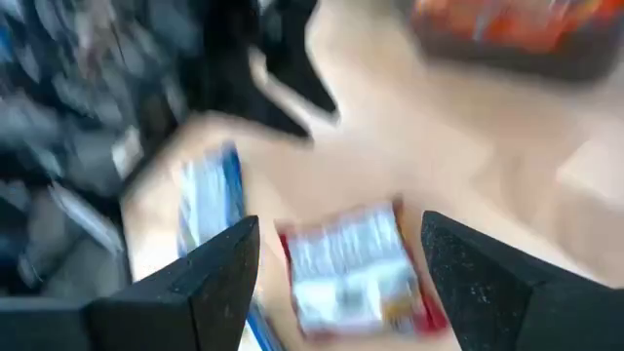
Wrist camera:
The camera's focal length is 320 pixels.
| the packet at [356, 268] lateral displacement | 29 millimeters right |
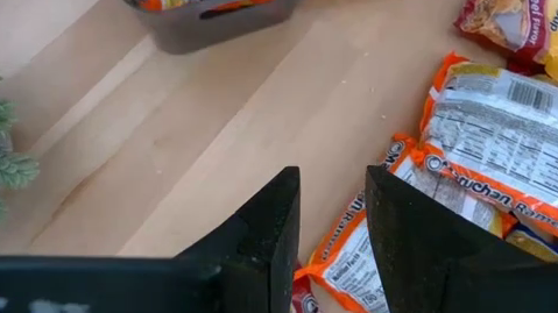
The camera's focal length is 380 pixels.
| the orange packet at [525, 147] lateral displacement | 150 millimeters right |
